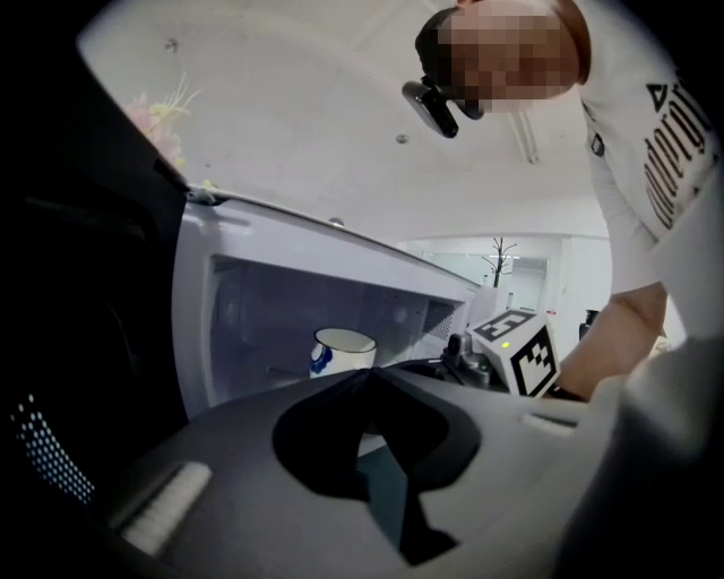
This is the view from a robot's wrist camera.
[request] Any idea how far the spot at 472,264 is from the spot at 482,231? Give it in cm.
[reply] About 195.4 centimeters
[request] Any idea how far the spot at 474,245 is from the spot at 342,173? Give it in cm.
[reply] About 394.2 centimeters
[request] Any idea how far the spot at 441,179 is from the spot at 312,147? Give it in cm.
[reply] About 287.5 centimeters
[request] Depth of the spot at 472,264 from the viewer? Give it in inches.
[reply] About 164.1 inches
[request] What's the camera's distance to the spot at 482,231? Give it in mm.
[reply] About 2483 millimeters
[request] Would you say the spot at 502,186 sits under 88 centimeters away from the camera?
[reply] No
